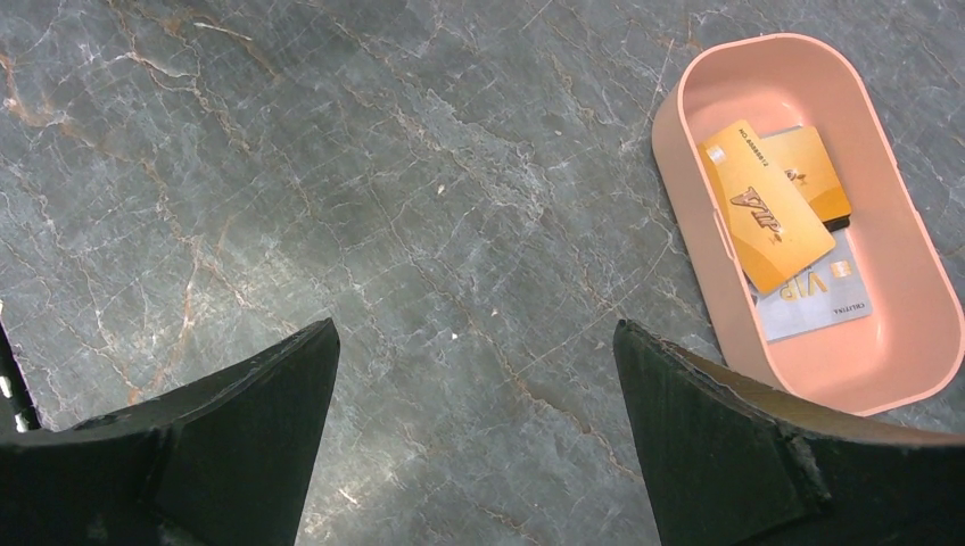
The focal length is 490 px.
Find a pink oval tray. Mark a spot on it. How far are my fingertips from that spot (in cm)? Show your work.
Where the fingertips would meet: at (474, 330), depth ~ 15.0 cm
Pink oval tray: at (869, 364), depth ~ 25.9 cm
Ahead = object depth - fingertip depth = 25.9 - 15.0 = 10.9 cm
Right of the fingertips ~ 20.9 cm
Down from the fingertips ~ 3.1 cm
Total distance = sqrt(ahead**2 + right**2 + down**2) = sqrt(10.9**2 + 20.9**2 + 3.1**2) = 23.8 cm
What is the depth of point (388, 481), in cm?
23.8
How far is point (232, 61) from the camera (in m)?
0.275
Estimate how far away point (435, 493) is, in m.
0.238
